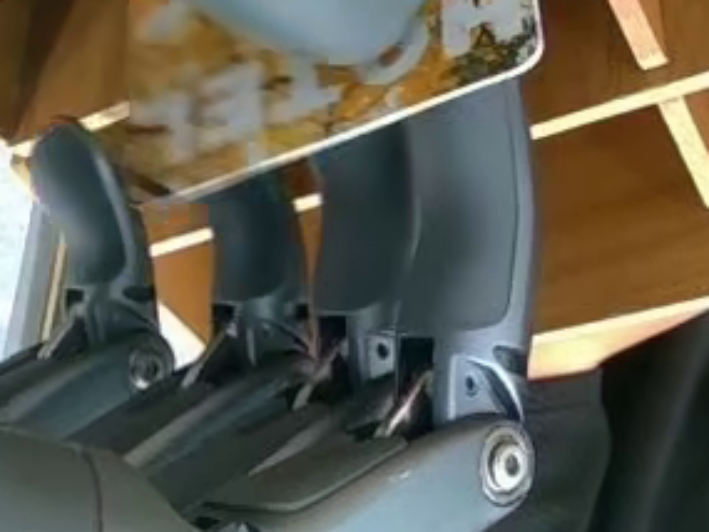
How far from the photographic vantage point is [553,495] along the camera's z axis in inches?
24.50

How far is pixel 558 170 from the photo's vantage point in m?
0.175

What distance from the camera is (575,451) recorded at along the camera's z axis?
2.062 ft

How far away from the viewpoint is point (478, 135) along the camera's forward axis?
13.6cm

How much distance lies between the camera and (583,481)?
62.4 cm

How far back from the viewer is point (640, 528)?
62.0 cm

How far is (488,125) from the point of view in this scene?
13.5 cm
